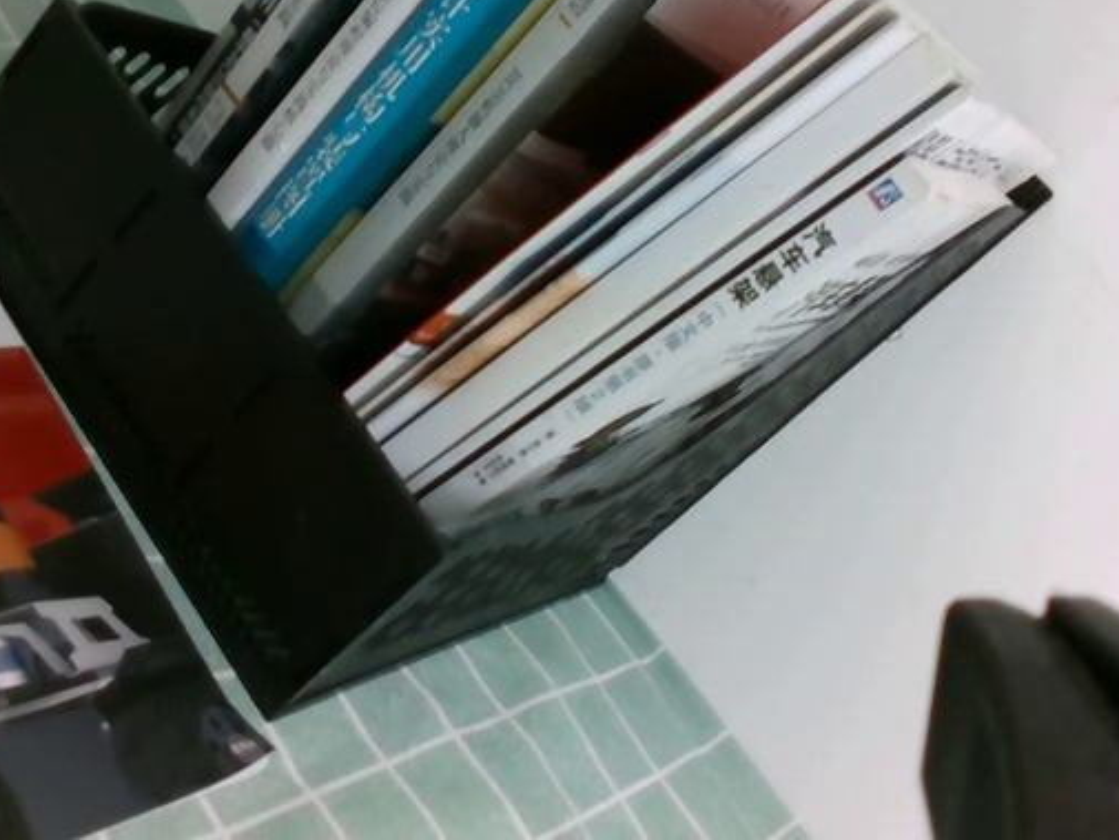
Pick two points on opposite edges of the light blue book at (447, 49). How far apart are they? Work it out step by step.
Real size: about 2.6 cm
Opposite edges: (412, 19), (471, 69)
Apparent size = sqrt((471 - 412)^2 + (69 - 19)^2) = 77 px
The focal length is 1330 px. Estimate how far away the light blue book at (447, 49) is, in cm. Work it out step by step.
Depth = focal length * real size / apparent size = 1330 * 2.6 / 77 = 44.9 cm
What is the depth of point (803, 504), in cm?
59.0
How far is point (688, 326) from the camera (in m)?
0.40
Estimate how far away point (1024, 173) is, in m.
0.48
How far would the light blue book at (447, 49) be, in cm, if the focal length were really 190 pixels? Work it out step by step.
Depth = focal length * real size / apparent size = 190 * 2.6 / 77 = 6.4 cm
